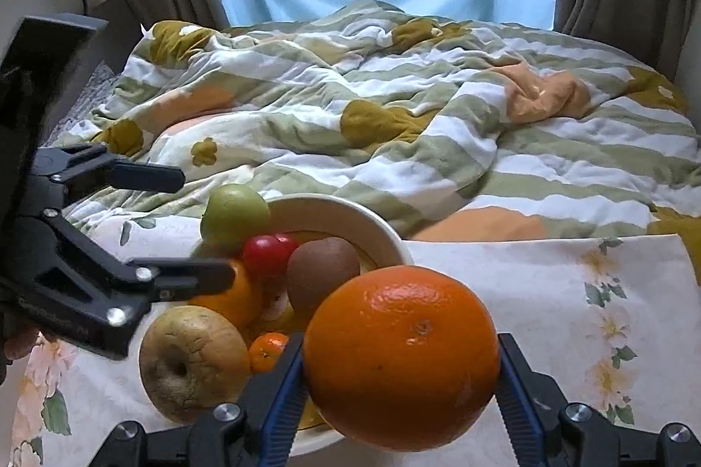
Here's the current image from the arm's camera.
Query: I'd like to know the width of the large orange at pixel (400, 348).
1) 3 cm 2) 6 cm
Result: 2
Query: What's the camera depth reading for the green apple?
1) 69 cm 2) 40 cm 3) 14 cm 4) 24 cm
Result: 4
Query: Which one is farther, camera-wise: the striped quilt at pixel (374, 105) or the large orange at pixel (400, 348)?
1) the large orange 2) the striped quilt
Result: 2
